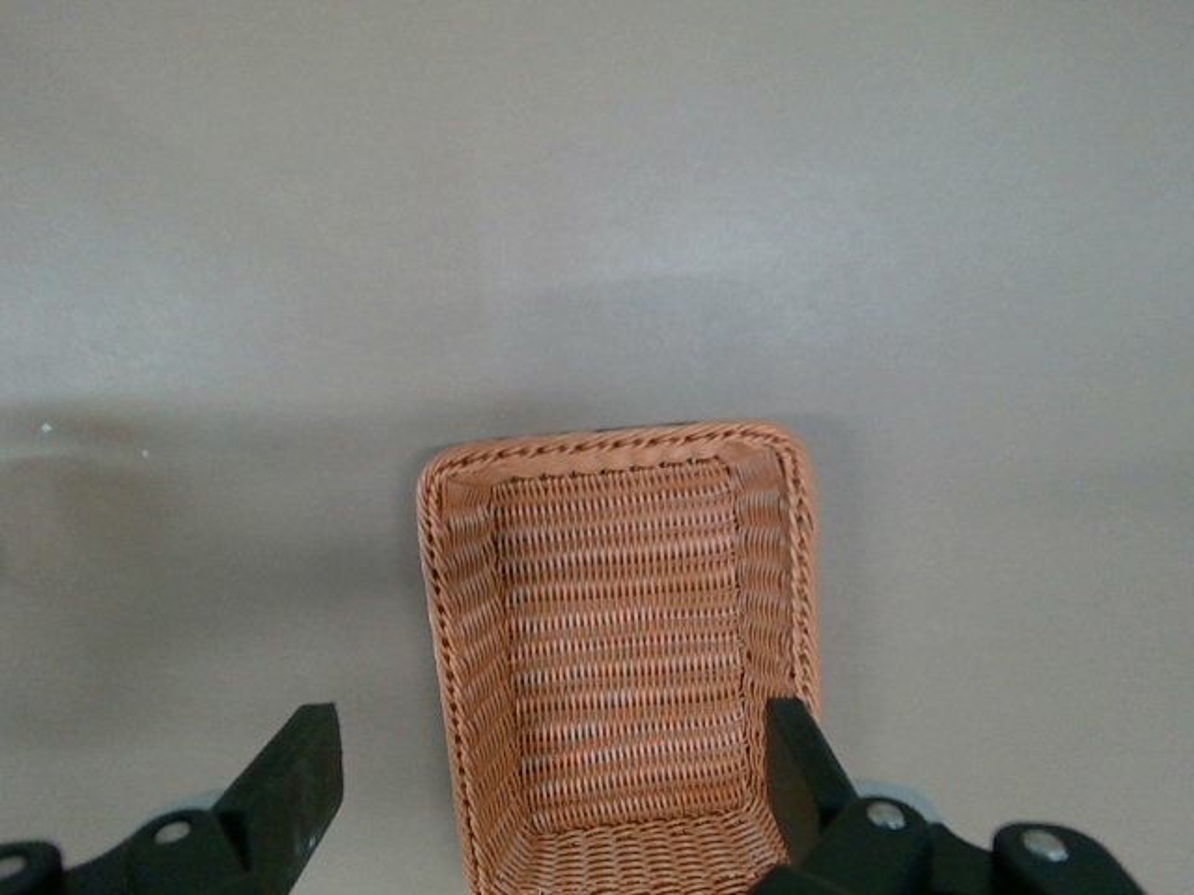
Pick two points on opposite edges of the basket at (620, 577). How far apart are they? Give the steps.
True size ≈ 24.1 cm
Opposite edges: (439, 675), (815, 651)
Apparent size = √((815 - 439)² + (675 - 651)²) = 377 px
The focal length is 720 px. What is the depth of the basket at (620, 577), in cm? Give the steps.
Depth = focal length · true size / apparent size = 720 · 24.1 / 377 = 46.0 cm
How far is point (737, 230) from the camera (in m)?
0.47
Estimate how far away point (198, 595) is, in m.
0.52
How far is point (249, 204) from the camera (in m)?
0.47
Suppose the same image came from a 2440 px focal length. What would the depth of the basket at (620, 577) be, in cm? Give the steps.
Depth = focal length · true size / apparent size = 2440 · 24.1 / 377 = 156.0 cm
